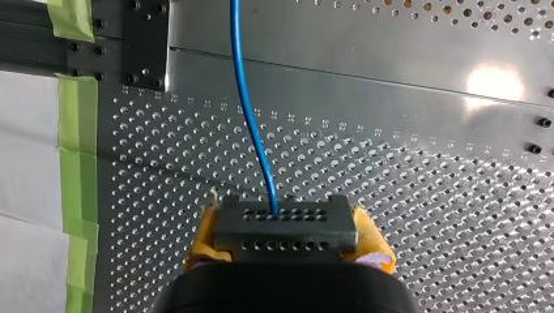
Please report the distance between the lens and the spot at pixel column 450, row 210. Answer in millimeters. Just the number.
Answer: 461
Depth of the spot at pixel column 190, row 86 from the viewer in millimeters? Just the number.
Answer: 456
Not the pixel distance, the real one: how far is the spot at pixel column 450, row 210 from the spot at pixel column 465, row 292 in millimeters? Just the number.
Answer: 114
